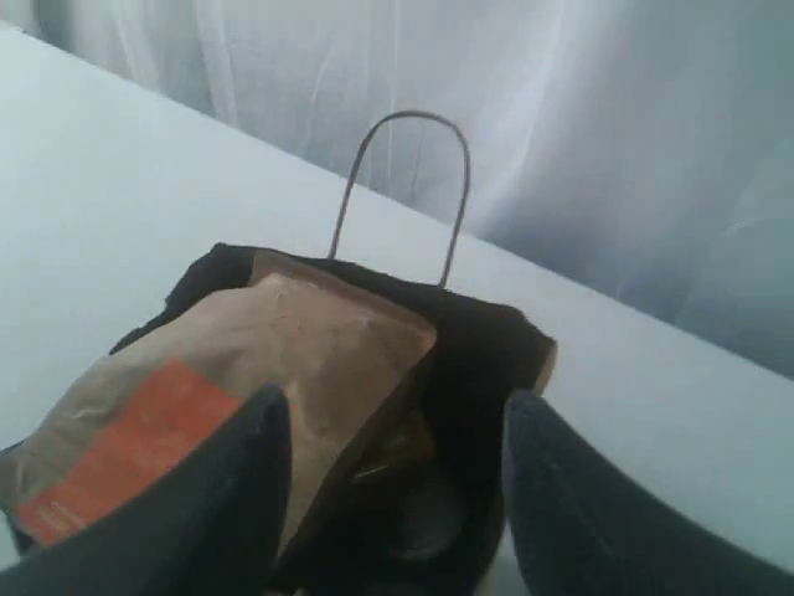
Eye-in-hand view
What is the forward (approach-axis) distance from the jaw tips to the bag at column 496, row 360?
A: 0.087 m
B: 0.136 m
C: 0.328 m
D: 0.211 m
D
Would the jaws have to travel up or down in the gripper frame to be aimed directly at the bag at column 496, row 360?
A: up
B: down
B
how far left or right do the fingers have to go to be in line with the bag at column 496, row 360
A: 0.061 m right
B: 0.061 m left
A
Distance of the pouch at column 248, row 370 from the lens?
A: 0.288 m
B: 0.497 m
A
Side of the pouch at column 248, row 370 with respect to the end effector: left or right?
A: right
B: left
B
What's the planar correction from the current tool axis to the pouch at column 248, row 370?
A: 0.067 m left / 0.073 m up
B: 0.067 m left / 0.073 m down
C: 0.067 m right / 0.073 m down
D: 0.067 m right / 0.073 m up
B
